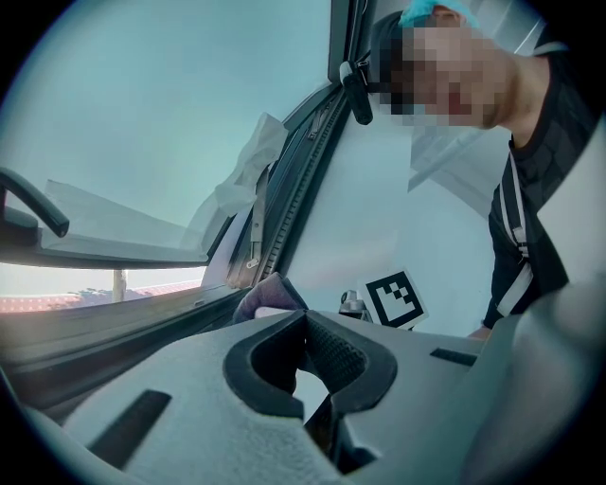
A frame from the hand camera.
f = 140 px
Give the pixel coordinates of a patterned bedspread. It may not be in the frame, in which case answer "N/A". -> N/A
Who's farther from the camera here, pixel (365,236) or pixel (186,142)? -> pixel (365,236)
